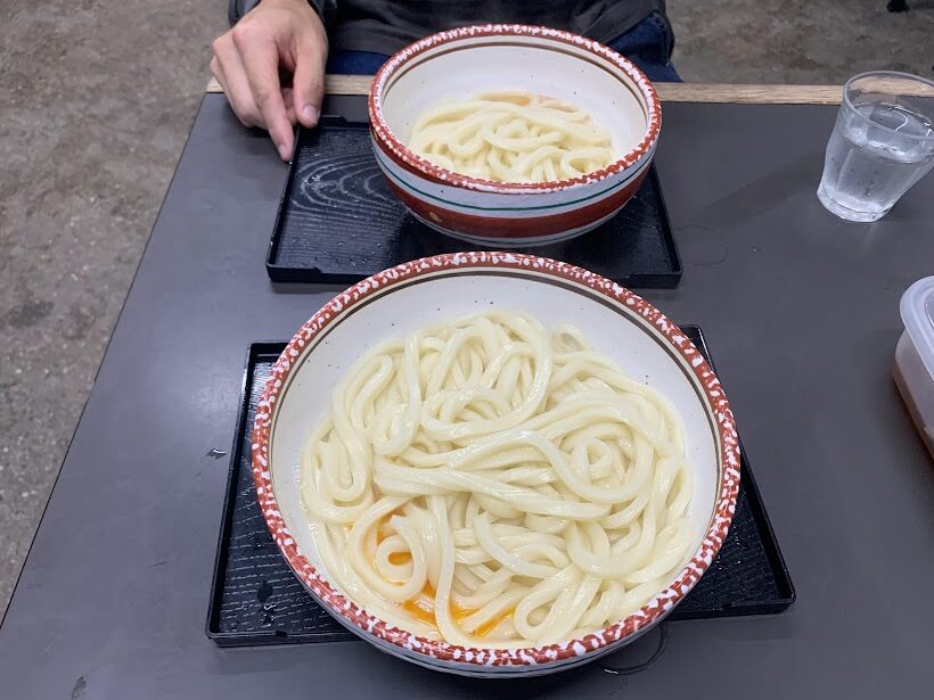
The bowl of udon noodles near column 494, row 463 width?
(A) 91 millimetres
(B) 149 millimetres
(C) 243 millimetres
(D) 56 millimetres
C
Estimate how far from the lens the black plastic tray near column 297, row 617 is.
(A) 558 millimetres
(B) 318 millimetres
A
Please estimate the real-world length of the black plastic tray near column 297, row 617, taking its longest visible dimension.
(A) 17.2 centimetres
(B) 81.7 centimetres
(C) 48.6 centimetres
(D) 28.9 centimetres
D
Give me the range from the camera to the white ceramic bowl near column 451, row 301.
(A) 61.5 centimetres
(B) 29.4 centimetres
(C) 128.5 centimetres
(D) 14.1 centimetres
A
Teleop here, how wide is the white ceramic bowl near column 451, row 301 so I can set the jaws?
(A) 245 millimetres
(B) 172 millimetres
A
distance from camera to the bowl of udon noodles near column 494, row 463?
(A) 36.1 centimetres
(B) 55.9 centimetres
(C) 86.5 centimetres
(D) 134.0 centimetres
B
